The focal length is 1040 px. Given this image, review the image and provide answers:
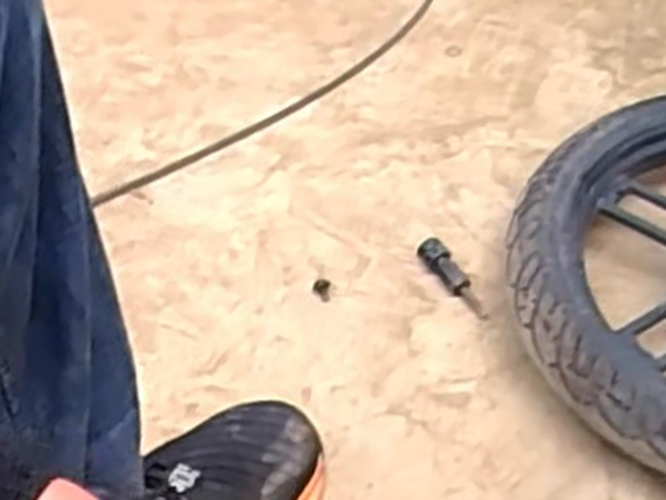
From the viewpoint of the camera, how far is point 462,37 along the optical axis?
41.35 inches

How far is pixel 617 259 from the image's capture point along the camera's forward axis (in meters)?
0.833

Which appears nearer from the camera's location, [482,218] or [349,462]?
[349,462]

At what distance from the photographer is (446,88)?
0.990 m

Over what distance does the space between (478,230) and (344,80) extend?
0.236m

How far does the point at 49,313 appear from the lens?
0.466m

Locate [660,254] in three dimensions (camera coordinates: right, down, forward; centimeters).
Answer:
(26.5, 0.4, 81.7)

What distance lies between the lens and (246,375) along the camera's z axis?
0.775m

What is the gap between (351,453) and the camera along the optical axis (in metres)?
0.727

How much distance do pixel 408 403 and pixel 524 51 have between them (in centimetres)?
44.3

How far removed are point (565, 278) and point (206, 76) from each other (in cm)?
45.6

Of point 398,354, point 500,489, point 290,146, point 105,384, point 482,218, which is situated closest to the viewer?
point 105,384

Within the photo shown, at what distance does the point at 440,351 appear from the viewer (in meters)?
0.779

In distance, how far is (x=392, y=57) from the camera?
1023 millimetres

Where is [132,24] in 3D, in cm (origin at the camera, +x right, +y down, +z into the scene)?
(-20.1, -22.8, 109.1)

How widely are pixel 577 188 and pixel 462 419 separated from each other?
205mm

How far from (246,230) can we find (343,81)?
0.205 meters

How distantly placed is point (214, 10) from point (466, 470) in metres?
0.604

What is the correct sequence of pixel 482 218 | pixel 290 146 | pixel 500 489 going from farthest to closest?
pixel 290 146 > pixel 482 218 > pixel 500 489

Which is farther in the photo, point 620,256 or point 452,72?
point 452,72

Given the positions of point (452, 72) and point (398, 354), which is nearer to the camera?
point (398, 354)

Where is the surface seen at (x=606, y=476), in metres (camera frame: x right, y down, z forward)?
(0.188, 0.156, 0.693)

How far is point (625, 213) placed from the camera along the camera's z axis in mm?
800
